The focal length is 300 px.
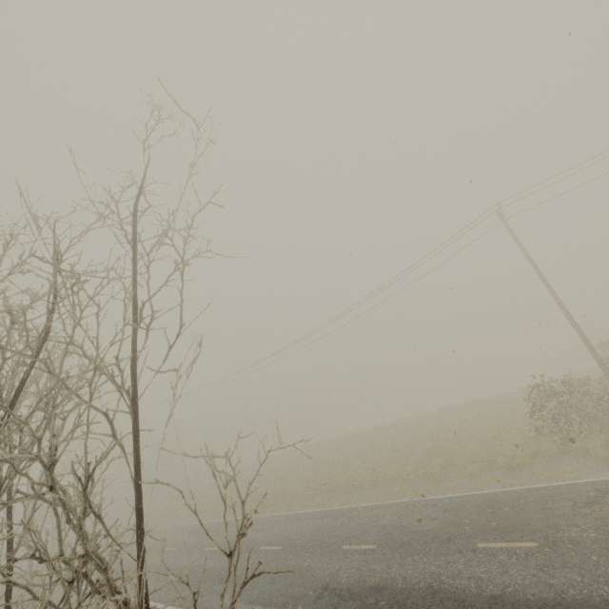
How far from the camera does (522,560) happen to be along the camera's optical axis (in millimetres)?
7402

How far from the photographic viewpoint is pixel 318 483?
69.4 ft

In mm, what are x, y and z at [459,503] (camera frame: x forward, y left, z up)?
(11336, -5757, -7421)

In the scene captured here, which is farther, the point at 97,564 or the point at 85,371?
the point at 85,371

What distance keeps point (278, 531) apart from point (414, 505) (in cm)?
718

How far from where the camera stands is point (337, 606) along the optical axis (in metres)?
8.42

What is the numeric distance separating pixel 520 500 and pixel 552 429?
20.1ft

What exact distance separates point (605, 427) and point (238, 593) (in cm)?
1641

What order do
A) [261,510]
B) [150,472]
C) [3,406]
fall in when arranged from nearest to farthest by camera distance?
[3,406] → [261,510] → [150,472]

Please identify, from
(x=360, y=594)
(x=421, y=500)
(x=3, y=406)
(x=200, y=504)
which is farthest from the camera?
(x=200, y=504)

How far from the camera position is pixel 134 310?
4758mm

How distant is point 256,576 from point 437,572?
761cm

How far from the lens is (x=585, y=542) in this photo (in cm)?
720

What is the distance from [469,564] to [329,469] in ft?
55.0

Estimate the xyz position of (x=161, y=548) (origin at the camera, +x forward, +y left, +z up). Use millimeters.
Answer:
(20203, 9502, -16194)

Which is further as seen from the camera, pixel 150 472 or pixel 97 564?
pixel 150 472

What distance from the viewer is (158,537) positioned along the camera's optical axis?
23641 mm

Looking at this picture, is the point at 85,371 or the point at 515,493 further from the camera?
the point at 515,493

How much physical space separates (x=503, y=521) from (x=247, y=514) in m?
9.20

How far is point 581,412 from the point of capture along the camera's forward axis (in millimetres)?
12984

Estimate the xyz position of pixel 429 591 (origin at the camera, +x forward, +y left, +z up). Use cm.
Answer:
(763, -314, -719)

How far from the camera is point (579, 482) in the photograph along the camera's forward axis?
9.85 meters
